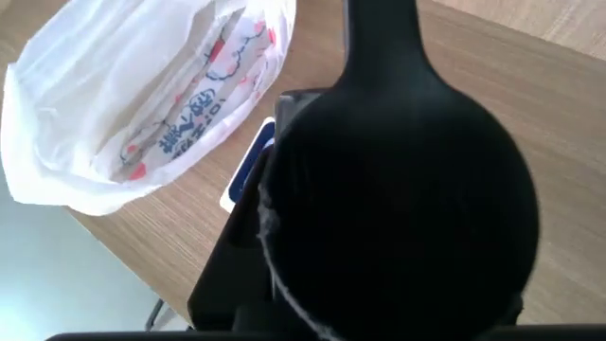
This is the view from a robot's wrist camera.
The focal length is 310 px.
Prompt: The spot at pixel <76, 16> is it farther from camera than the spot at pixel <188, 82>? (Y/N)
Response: N.

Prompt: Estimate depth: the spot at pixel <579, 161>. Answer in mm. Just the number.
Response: 326

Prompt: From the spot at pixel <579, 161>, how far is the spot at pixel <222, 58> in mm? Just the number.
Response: 440

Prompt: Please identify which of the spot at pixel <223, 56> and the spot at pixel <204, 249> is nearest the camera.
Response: spot at pixel <204, 249>

